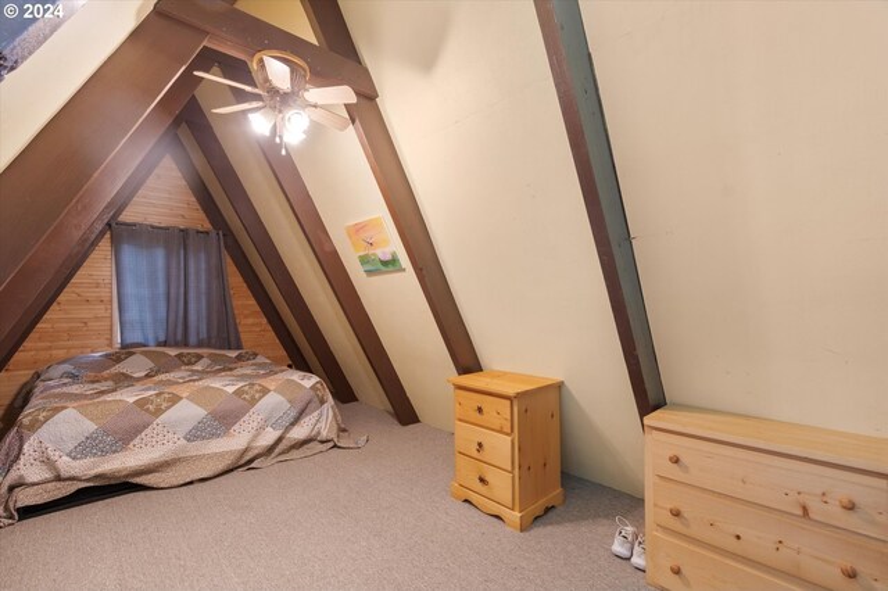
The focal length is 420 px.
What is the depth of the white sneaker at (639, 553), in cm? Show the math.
Opposite edges: (639, 534), (641, 571)
Real size across the line of sight ≈ 15.0 cm
Size in the image = √((641 - 639)² + (571 - 534)²) = 37 px
Depth = focal length × real size / size in the image = 420 × 15.0 / 37 = 170.3 cm
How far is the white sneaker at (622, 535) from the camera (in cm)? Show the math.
Opposite edges: (627, 519), (621, 559)
Real size across the line of sight ≈ 16.7 cm
Size in the image = √((627 - 621)² + (559 - 519)²) = 40 px
Depth = focal length × real size / size in the image = 420 × 16.7 / 40 = 175.3 cm
